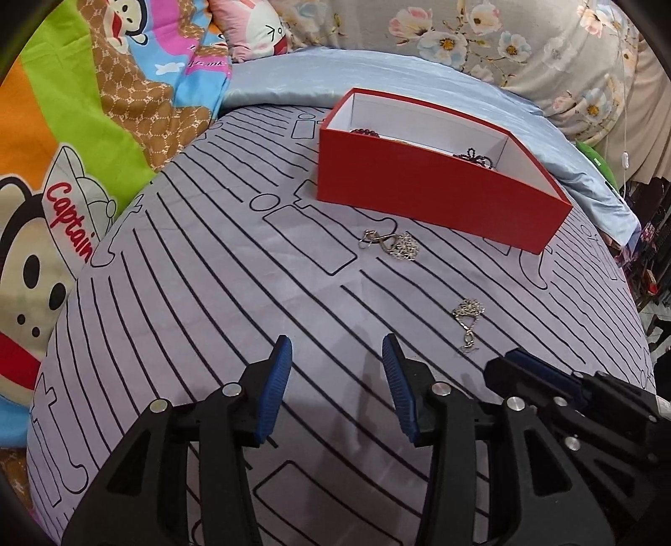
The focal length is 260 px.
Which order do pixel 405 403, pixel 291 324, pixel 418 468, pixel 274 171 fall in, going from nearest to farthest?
pixel 405 403 → pixel 418 468 → pixel 291 324 → pixel 274 171

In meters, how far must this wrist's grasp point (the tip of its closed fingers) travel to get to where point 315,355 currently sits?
0.02

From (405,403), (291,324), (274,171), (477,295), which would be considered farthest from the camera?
(274,171)

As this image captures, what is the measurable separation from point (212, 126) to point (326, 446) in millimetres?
419

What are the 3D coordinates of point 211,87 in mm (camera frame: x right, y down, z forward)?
(-221, -330, 332)

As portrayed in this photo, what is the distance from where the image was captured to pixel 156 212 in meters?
0.19

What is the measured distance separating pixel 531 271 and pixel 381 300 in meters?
0.15

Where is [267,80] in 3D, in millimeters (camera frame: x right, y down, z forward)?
(-133, -374, 388)

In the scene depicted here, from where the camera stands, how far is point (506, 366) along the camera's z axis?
0.327 feet

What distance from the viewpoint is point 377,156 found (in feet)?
0.56

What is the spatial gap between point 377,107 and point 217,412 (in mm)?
354

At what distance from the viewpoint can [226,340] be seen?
13.5 cm

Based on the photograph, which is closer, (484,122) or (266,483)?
(266,483)

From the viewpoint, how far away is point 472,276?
178 millimetres

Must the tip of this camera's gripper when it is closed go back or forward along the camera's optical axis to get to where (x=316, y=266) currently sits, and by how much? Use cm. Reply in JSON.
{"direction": "forward", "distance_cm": 4.1}

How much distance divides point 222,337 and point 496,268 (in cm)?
20.9

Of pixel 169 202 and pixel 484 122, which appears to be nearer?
pixel 169 202

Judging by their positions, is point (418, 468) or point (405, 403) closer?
point (405, 403)

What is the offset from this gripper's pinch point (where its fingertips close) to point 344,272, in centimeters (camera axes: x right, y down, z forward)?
(0.6, -3.5, 4.0)

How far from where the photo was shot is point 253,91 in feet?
1.13

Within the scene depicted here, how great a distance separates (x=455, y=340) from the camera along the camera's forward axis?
0.480 ft

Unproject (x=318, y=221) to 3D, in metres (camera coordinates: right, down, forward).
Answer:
(-0.013, -0.040, 0.197)

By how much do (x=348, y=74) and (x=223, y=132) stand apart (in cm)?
35.9

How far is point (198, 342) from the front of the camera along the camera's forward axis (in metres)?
0.13

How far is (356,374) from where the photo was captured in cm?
13.1

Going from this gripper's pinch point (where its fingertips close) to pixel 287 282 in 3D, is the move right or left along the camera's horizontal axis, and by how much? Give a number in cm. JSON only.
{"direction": "left", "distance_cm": 3.0}

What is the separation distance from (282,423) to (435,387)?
0.258 ft
